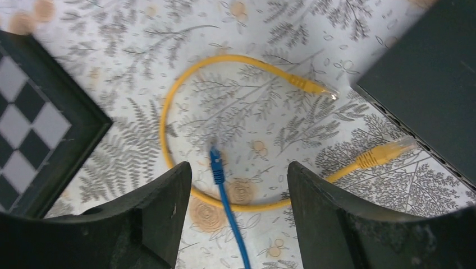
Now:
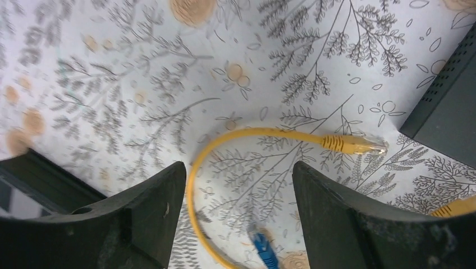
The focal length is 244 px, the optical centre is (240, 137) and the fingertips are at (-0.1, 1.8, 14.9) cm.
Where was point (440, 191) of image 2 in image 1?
[369, 144]
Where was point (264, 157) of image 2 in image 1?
[240, 86]
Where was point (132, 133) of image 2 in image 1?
[133, 40]
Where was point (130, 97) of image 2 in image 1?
[143, 8]
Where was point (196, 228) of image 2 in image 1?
[162, 140]
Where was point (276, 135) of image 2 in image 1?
[257, 66]
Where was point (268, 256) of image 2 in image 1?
[218, 168]
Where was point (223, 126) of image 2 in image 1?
[214, 52]
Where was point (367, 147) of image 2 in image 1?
[324, 91]
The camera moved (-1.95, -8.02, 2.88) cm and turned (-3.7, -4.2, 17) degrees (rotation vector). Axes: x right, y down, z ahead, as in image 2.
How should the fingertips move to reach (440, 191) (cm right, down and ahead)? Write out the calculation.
In image 1: (369, 144)
Lens distortion: small
With the camera's turn undone = (369, 144) rotated by (3.7, 4.2, -17) degrees = (387, 86)
Disparity in y = 86 − 191 = -105 px
Pixels from centre = 86 − 137 = -51 px
Depth = (focal length × move down − pixels from centre × move ahead) ÷ disparity = (244 × (-8.02) − (-51) × 2.88) ÷ (-105) = (-1956.88 − (-146.88)) ÷ (-105) = -1810 ÷ (-105) = 17.2 cm
Right of the camera ≈ 14.3 cm
Down from the camera ≈ 3.9 cm
From the fingertips = (right, down, depth) − fingertips = (14.3, 3.9, 17.2) − (-0.1, 1.8, 14.9) = (14.4, 2.1, 2.3) cm
Between the fingers? no
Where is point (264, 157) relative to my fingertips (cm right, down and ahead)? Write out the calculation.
In image 1: (240, 86)
Lens distortion: small
With the camera's turn undone = (240, 86) rotated by (3.7, 4.2, -17) degrees = (240, 69)
Disparity in y = 69 − 157 = -88 px
Pixels from centre = 69 − 137 = -68 px
Depth = (focal length × move down − pixels from centre × move ahead) ÷ disparity = (244 × (-8.02) − (-68) × 2.88) ÷ (-88) = (-1956.88 − (-195.84)) ÷ (-88) = -1761.04 ÷ (-88) = 20.0 cm
Right of the camera = (x − centre x) × depth ÷ focal length = (264 − 240) × 20.0 ÷ 244 = 2.0 cm
Down from the camera = (y − centre y) × depth ÷ focal length = (157 − 137) × 20.0 ÷ 244 = 1.6 cm
From the fingertips = (right, down, depth) − fingertips = (2.0, 1.6, 20.0) − (-0.1, 1.8, 14.9) = (2.1, -0.2, 5.1) cm
Between the fingers? no
